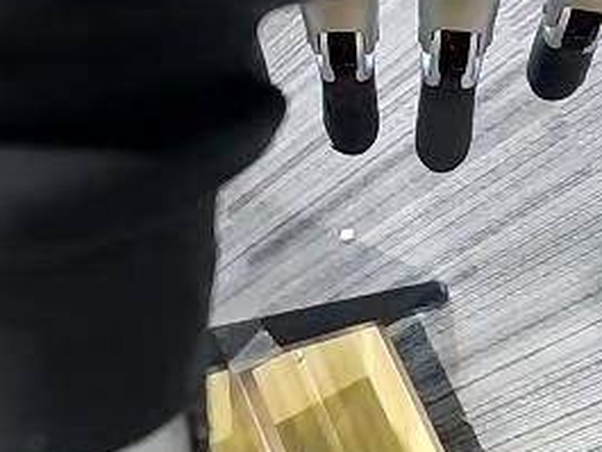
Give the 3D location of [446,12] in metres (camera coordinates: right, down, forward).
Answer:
(0.031, -0.045, 0.140)

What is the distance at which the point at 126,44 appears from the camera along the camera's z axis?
46 millimetres

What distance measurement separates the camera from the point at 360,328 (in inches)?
23.05

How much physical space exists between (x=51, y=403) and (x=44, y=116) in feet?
0.073

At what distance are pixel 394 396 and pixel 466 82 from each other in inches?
18.61

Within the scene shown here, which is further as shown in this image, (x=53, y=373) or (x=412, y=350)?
(x=412, y=350)

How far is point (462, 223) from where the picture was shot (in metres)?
0.654

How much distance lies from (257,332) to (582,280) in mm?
300

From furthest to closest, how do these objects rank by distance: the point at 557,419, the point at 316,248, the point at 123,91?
the point at 316,248 > the point at 557,419 > the point at 123,91

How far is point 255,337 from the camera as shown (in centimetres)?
46.5

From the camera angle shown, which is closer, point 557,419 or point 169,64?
point 169,64

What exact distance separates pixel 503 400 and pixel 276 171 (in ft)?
1.168

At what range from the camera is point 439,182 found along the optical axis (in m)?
0.666

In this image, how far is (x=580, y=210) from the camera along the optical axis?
58.0cm

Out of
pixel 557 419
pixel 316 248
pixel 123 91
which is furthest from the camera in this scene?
pixel 316 248

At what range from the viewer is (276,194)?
801mm

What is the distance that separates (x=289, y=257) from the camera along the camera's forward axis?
0.791 m

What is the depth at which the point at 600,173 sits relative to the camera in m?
0.566

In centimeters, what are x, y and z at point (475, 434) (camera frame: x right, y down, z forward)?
(17.0, 20.3, 65.9)

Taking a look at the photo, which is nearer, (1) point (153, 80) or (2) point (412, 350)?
(1) point (153, 80)

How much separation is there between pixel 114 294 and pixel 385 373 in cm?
57.3

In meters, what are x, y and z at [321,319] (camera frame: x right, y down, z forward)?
(0.017, 0.072, 0.537)
